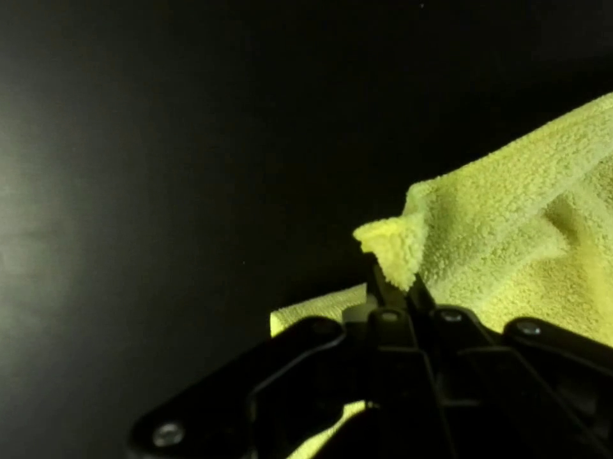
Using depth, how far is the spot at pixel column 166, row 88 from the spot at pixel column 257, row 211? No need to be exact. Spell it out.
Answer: seventy-four millimetres
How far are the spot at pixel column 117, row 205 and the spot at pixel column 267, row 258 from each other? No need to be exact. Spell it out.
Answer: eighty-one millimetres
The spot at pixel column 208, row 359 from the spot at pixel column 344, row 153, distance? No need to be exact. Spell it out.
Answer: one hundred thirty-seven millimetres
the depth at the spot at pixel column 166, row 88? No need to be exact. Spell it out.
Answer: two hundred twenty-six millimetres
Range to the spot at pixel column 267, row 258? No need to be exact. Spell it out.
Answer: two hundred fifty-two millimetres
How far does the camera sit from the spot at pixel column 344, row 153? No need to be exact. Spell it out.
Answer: two hundred forty-one millimetres
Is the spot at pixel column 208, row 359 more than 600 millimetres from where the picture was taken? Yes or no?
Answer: no
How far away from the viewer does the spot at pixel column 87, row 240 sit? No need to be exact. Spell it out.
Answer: two hundred forty-one millimetres
